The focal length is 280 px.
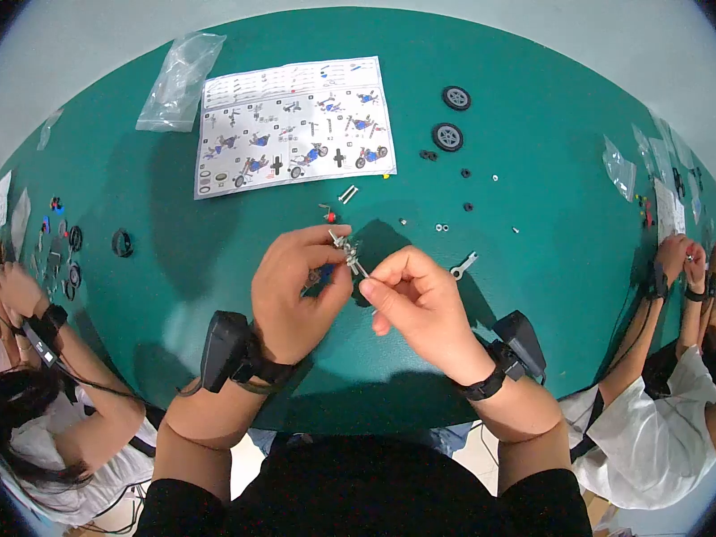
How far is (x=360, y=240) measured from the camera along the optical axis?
28.7 cm

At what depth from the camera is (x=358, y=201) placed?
284mm

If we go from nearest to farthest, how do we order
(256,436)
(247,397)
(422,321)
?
1. (422,321)
2. (247,397)
3. (256,436)

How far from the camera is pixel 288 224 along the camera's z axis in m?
0.278

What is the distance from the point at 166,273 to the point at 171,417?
17.1 centimetres

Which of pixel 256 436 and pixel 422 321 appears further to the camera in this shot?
pixel 256 436

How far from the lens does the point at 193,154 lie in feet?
0.882

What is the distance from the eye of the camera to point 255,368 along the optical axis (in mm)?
209

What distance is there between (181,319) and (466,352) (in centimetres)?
30.6

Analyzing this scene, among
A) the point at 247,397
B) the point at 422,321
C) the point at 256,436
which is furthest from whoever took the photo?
the point at 256,436

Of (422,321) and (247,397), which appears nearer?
(422,321)

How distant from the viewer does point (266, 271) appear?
0.197 meters

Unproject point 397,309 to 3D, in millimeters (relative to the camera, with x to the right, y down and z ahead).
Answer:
(31, 32, 211)

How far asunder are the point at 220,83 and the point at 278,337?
0.317 meters

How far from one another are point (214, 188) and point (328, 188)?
12.9 cm

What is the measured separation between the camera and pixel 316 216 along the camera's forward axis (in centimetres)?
28.0

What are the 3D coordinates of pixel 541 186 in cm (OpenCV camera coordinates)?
(23.9, -10.5, 28.9)

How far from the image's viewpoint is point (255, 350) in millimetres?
205

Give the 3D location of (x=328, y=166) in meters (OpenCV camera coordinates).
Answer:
(-0.032, -0.108, 0.278)

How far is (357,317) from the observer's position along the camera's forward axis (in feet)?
0.930

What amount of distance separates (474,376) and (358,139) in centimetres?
26.7

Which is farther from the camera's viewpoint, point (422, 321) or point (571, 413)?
point (571, 413)

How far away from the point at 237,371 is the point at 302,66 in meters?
0.346
